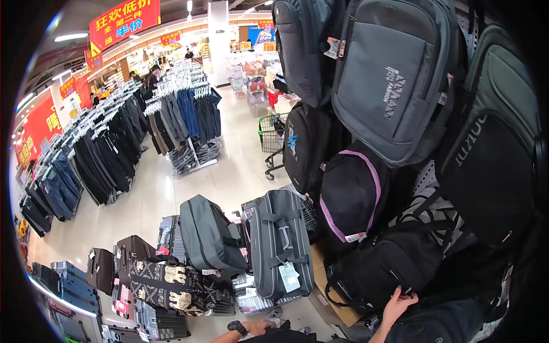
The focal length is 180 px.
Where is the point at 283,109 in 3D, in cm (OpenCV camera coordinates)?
(6.2, -85.8, 219.3)

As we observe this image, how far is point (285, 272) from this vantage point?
2.100ft

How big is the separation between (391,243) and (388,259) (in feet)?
0.199

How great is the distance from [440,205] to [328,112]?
0.563 metres

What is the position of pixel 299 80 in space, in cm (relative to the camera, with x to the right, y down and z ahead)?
(7.3, -33.3, 55.8)

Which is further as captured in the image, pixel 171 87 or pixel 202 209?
pixel 171 87

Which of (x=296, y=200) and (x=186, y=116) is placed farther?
(x=186, y=116)

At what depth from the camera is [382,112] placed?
330 millimetres

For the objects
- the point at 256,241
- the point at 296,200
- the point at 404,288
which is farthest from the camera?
the point at 296,200

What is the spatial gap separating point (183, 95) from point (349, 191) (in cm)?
187.1

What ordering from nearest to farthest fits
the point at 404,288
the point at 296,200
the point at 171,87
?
the point at 404,288 → the point at 296,200 → the point at 171,87

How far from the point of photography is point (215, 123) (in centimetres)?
199.5

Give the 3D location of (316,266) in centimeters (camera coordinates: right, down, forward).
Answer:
(24.9, 59.8, 101.3)

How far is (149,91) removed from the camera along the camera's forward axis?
2.714 meters

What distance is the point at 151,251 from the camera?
1.043m

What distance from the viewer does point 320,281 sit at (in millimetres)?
932

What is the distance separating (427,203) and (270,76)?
2.398 metres

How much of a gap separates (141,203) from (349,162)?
257.1 cm

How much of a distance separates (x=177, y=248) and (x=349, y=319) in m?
1.202

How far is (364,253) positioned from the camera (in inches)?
21.98

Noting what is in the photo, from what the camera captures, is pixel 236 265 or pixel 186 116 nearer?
pixel 236 265

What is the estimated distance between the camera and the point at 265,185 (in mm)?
2300

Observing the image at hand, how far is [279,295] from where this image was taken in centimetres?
62.1
